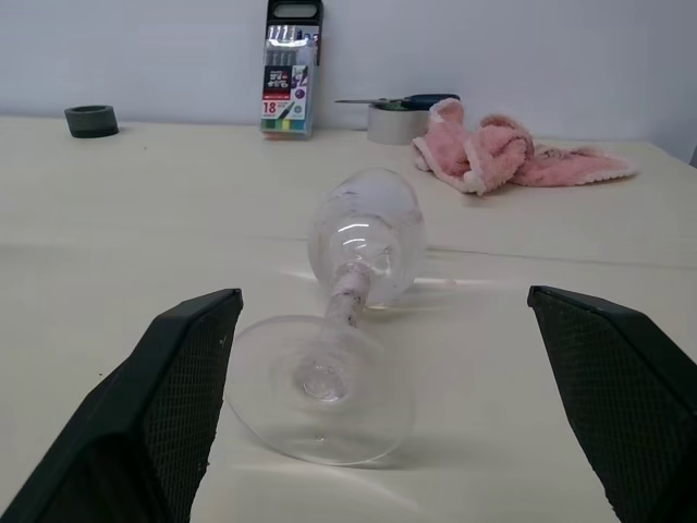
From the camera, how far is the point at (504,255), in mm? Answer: 322
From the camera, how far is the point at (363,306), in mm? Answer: 216
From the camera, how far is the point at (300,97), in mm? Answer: 601
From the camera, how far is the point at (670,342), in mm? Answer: 70
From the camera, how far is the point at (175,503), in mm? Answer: 66
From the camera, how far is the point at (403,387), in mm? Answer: 201
